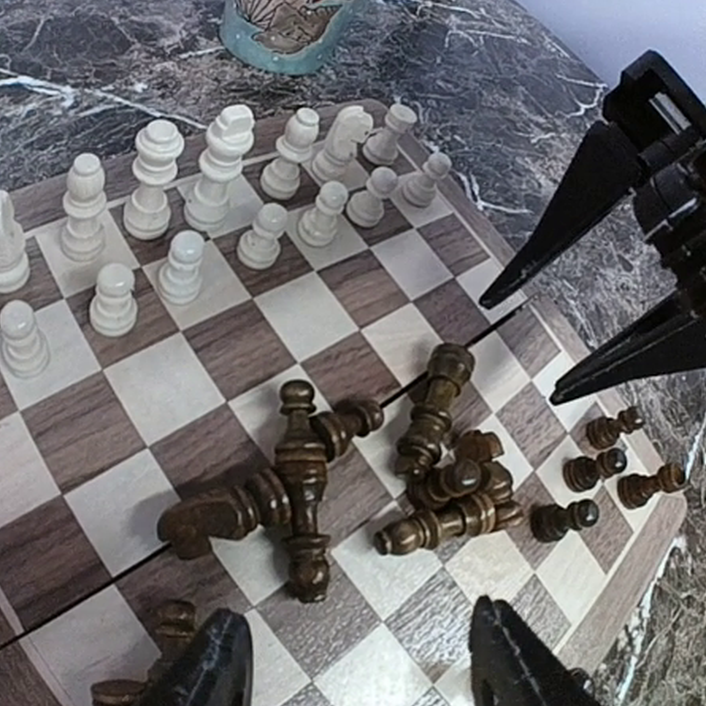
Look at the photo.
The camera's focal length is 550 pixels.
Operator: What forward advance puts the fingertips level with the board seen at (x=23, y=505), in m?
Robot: ~0.040 m
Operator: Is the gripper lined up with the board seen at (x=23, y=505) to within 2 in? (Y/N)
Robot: N
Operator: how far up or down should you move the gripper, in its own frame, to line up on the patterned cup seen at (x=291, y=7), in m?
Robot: up 0.150 m
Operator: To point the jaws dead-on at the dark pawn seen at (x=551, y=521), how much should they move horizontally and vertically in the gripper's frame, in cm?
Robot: right 7.5 cm / down 5.5 cm
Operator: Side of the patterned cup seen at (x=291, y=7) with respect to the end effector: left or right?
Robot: left
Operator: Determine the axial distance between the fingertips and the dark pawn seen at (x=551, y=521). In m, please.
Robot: ~0.086 m
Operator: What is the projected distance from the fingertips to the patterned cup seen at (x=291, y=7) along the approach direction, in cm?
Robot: ~25.3 cm
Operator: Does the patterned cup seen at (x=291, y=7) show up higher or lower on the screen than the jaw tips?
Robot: higher
